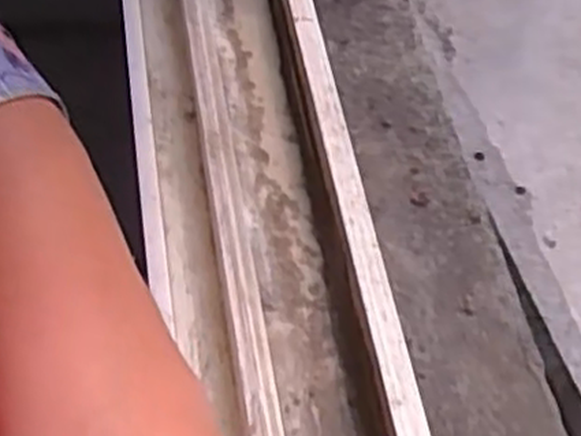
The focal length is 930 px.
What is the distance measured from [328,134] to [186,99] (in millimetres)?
70

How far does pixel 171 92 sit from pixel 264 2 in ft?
0.221

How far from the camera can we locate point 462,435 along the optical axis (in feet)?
1.019

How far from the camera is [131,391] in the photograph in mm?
207

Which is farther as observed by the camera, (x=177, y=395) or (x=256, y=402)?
(x=256, y=402)

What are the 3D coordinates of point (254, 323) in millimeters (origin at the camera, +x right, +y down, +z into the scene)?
(-11, 34, 299)

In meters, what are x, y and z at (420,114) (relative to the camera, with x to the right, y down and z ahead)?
(0.055, -0.044, 0.390)

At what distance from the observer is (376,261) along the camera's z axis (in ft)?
1.035

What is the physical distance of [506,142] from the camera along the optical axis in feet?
8.447

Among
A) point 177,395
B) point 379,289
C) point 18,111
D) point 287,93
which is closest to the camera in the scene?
point 177,395

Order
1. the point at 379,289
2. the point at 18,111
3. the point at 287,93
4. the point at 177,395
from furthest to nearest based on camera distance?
the point at 287,93, the point at 379,289, the point at 18,111, the point at 177,395

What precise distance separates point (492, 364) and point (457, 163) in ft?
0.293

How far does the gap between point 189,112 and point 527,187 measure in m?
2.225

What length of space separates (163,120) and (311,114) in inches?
2.40

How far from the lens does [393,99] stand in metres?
0.395

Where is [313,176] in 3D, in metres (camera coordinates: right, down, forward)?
(0.009, -0.016, 0.354)

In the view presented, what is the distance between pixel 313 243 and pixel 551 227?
220.8cm

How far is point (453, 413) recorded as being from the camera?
31.6 cm

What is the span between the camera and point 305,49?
37.2cm

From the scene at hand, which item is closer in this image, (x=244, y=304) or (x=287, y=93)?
(x=244, y=304)

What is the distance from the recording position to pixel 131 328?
22.4 centimetres

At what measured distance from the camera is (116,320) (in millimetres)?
224

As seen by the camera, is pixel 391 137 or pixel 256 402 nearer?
pixel 256 402
